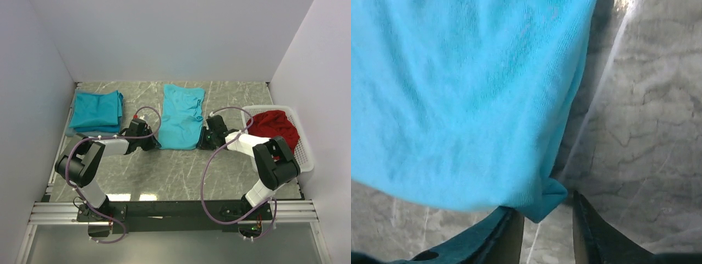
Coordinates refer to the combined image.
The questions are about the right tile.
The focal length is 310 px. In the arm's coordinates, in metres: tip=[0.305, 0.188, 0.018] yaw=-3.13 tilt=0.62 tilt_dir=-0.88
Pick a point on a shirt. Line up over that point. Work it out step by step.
Shirt: pixel (460, 80)
Going straight down, the gripper lands at: (547, 201)
Offset right in the picture: about -0.042 m
Offset up in the picture: about 0.055 m
Picture right, in the arm's axes = (cos(yaw), sin(yaw)) = (cos(-3.13), sin(-3.13)) = (-1.000, -0.012)
Picture up, in the arm's axes = (-sin(yaw), cos(yaw)) = (0.012, -1.000)
Move = offset right * picture right + offset up * picture up = -0.042 * (-1.000, -0.012) + 0.055 * (0.012, -1.000) = (0.043, -0.054) m
Target = tip + move = (0.305, 0.188) + (0.043, -0.054) = (0.348, 0.134) m
Length of the move = sqrt(0.043^2 + (-0.054)^2) = 0.069 m
Lined up before the move (within 0.02 m)? 0.069 >= 0.02, so no
